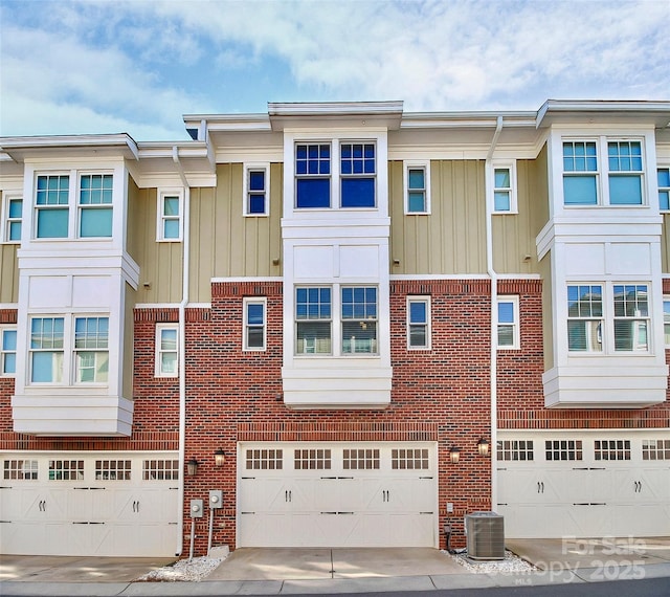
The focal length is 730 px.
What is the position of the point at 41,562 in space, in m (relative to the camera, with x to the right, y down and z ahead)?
(-5.11, 4.60, 12.77)

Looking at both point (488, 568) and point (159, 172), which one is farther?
point (159, 172)

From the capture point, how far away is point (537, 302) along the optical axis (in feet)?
44.9

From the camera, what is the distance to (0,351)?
14.0 meters

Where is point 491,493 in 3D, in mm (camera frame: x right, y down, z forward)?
(2814, 3510, 13195)

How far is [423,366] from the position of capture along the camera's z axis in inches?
533

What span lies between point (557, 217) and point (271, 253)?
526 cm

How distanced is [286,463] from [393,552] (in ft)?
8.08

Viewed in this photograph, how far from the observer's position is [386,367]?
42.1 ft

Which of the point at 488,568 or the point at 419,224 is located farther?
the point at 419,224

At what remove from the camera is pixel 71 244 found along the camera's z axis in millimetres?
13344

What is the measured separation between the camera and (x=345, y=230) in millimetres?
13219

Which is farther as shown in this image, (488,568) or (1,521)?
(1,521)

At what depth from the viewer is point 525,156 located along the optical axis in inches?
558

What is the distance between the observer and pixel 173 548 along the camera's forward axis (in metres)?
13.3

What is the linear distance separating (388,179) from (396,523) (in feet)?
21.0

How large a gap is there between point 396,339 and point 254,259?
3.07 m

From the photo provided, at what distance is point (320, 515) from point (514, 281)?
561 cm

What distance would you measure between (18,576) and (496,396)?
8.59 meters

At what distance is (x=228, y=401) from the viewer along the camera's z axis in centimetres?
1353

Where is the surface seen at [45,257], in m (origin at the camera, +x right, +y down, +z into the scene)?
(-5.24, -0.75, 13.30)
